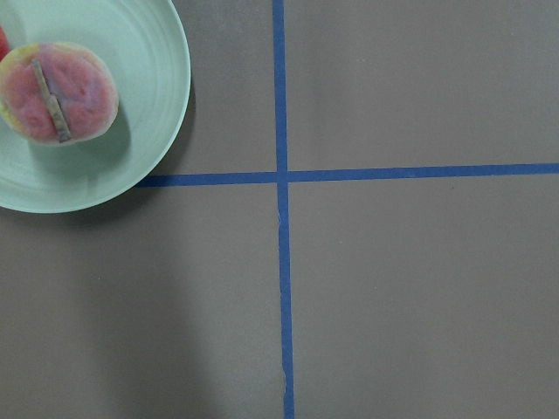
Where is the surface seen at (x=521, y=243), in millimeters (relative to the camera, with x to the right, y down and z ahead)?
(244, 36, 406)

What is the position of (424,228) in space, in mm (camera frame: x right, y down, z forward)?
(141, 20, 393)

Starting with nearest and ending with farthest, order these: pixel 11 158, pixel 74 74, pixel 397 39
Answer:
pixel 74 74
pixel 11 158
pixel 397 39

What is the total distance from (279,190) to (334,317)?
0.13 m

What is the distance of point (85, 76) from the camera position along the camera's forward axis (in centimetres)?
28.3

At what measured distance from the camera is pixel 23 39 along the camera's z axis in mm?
339

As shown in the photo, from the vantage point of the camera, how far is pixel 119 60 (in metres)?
0.35

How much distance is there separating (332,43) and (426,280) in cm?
24.5

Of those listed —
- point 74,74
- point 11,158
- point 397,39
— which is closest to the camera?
point 74,74

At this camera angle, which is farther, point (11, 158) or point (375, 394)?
point (375, 394)

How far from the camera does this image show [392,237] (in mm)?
390

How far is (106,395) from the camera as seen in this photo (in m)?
0.37

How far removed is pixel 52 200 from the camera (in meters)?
0.33

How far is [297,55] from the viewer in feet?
1.21

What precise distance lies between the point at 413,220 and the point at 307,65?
0.587ft

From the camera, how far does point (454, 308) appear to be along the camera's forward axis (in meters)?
0.40

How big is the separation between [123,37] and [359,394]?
1.305 ft

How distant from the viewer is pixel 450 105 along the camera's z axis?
38.7 centimetres

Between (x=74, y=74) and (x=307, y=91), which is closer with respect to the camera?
(x=74, y=74)

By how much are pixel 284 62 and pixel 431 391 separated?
35.4 centimetres

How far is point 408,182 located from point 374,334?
0.499ft

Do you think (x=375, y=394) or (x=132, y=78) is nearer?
(x=132, y=78)

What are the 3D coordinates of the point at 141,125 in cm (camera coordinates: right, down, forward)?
(-12.0, -7.2, 34.9)
